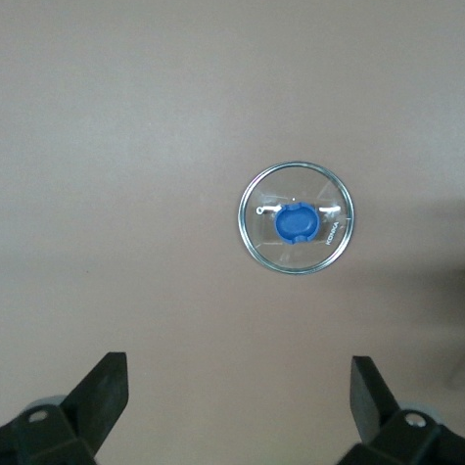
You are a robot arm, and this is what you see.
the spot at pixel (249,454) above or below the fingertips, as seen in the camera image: below
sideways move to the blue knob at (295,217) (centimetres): right by 5.3
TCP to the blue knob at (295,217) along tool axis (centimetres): 36.9
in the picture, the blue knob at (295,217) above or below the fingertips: above
